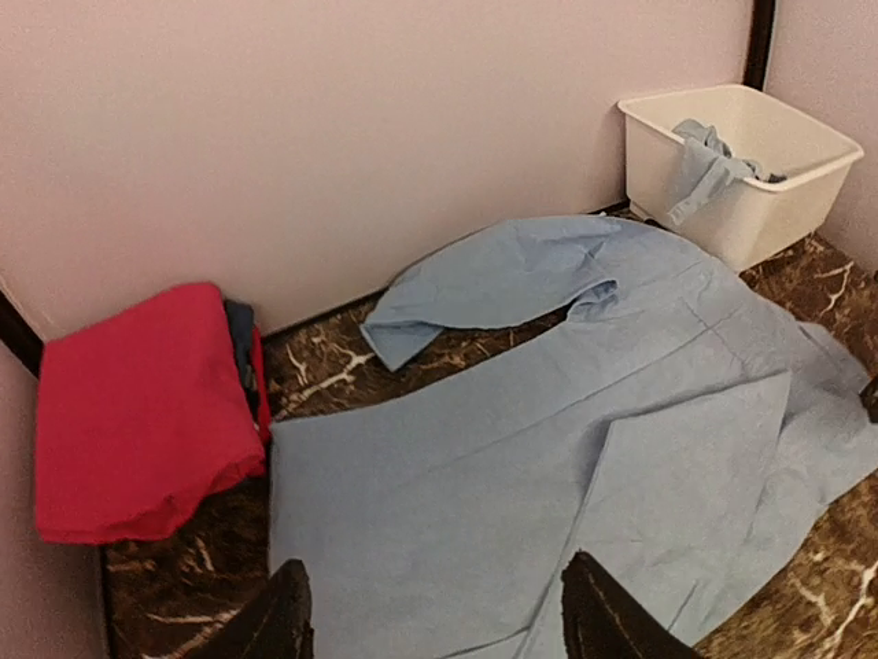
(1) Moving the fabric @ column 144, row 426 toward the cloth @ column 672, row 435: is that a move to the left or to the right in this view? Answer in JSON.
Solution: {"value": "right"}
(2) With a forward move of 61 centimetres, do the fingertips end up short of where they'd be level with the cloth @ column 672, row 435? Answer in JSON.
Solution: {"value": false}
